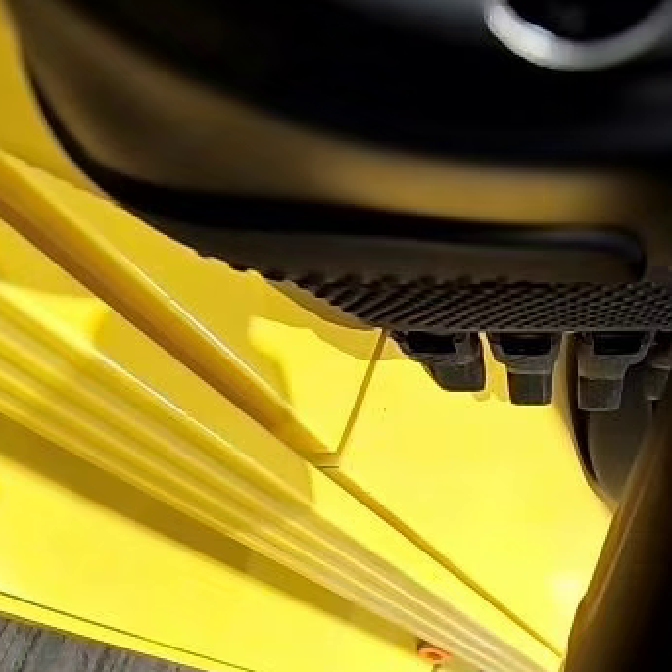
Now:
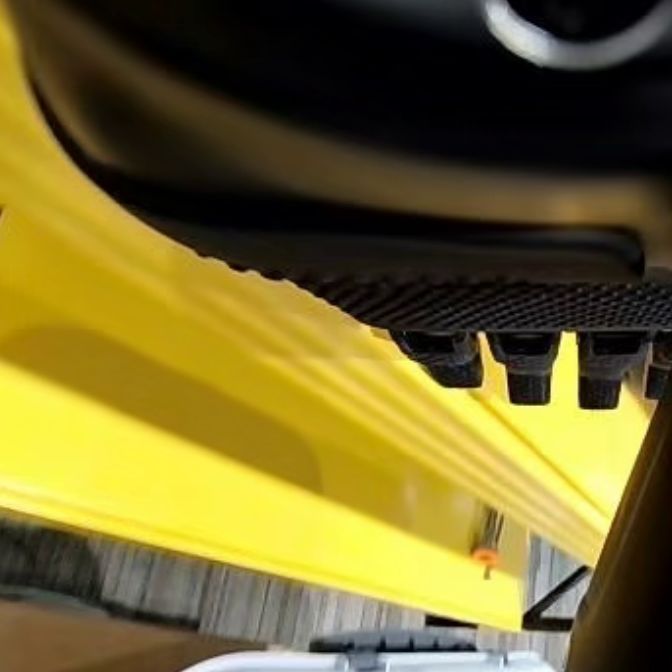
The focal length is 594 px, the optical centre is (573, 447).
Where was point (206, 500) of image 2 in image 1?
[92, 569]
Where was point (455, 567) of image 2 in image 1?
[398, 664]
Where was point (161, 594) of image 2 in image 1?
[44, 669]
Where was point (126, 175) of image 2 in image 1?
on the gripper
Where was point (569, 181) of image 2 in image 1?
on the gripper
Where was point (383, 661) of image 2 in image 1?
out of view
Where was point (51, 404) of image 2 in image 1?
out of view
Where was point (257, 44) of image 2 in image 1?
on the gripper
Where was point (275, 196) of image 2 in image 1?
on the gripper
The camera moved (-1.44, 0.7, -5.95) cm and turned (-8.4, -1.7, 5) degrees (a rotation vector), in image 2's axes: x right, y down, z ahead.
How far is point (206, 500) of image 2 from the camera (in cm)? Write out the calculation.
Same point in image 1: (92, 569)
Lens distortion: small
Corrected for the turn = (92, 569) rotated by (8.4, 1.7, -5) degrees = (139, 517)
Parallax in x = 139 - 206 = -67 px
Pixels from centre = 139 - 573 = -434 px
Depth = (focal length · move right - pixels from centre · move ahead) / parallax = (594 · (-1.44) - (-434) · (-5.95)) / (-67) = (-855.36 - 2582.3) / (-67) = -3437.66 / (-67) = 51.3 cm
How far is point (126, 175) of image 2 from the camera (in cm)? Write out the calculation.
Same point in image 1: it moves with the camera, so can't triangulate
Estimated depth ≈ 5.3 cm
